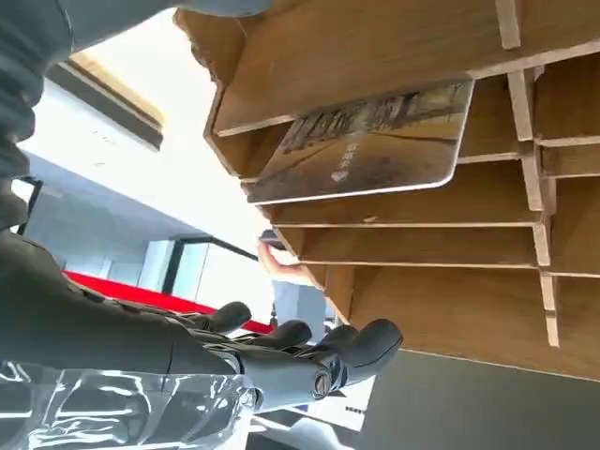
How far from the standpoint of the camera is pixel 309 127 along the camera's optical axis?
12.5 cm

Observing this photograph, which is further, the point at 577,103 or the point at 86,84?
the point at 86,84

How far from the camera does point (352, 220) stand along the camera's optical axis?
160mm

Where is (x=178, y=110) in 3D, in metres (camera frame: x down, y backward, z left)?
(-0.085, -0.302, 0.090)

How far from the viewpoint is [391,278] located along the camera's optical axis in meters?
0.224

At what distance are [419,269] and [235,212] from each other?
12.74 inches

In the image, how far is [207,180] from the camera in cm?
42.0

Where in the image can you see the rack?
(465,38)

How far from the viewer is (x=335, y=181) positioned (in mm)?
99

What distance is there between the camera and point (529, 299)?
0.184m

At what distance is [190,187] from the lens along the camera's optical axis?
0.447 m

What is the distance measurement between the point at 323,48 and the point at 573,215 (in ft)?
0.345

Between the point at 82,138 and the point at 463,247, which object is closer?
the point at 463,247

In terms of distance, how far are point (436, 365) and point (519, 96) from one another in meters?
0.262

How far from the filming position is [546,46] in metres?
0.092

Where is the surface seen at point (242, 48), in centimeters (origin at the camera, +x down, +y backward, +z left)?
(-7.1, -16.4, 2.3)

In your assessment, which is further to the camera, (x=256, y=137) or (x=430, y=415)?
(x=430, y=415)
